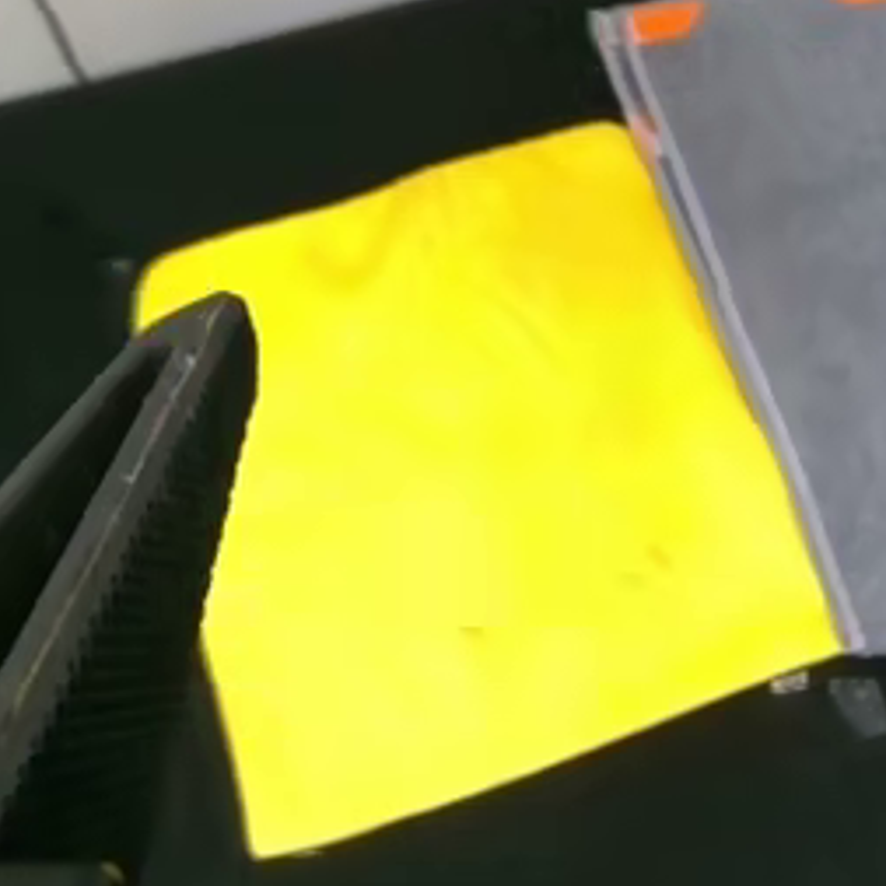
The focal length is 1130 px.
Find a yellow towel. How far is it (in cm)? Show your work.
Location: (516, 576)
Edge pixels: (362, 196), (551, 761)
Apparent size = sqrt((551 - 362)^2 + (761 - 196)^2) = 596 px
Physical size ≈ 26.9 cm
Distance = focal length * physical size / apparent size = 1130 * 26.9 / 596 = 51.0 cm
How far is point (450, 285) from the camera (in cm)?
52.5
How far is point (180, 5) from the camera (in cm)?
51.3
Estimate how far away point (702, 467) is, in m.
0.510
